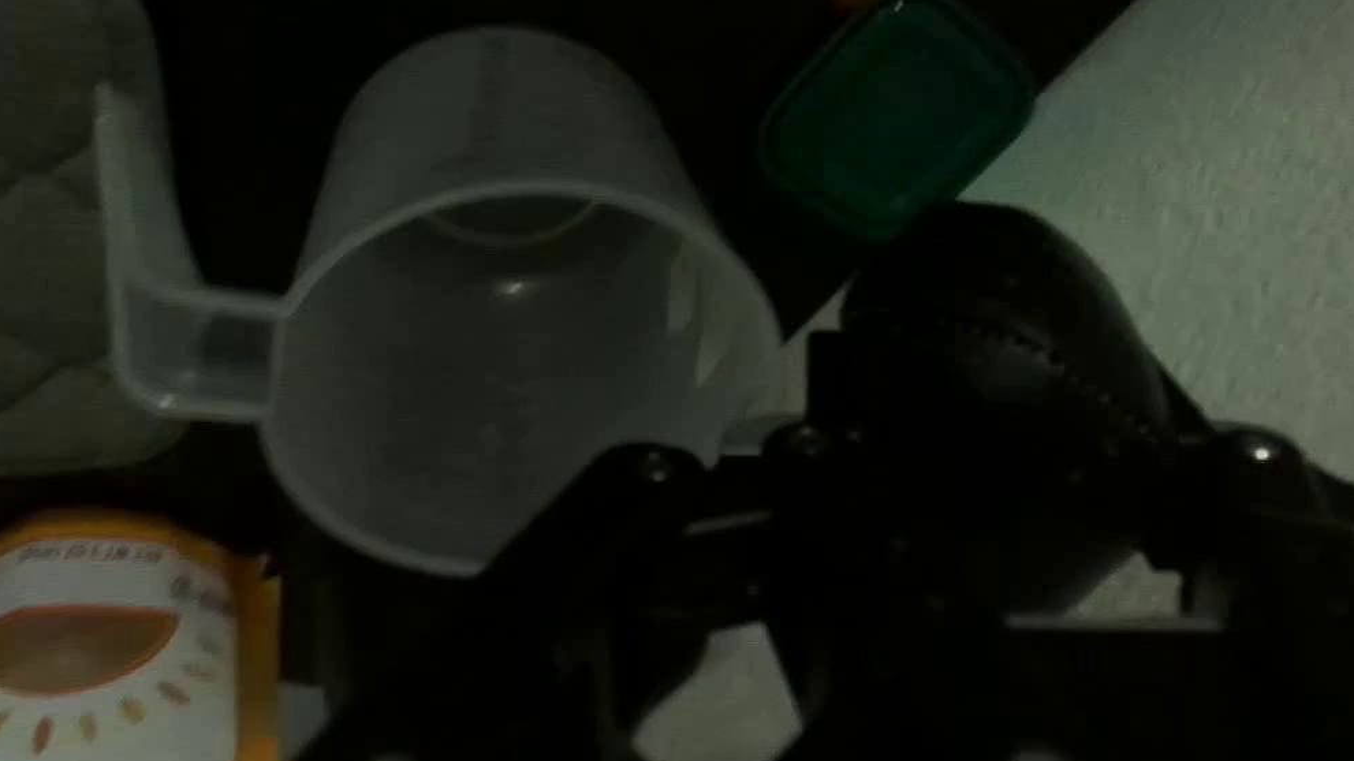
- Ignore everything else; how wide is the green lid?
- 0.090 m.
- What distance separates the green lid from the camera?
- 0.370 m.
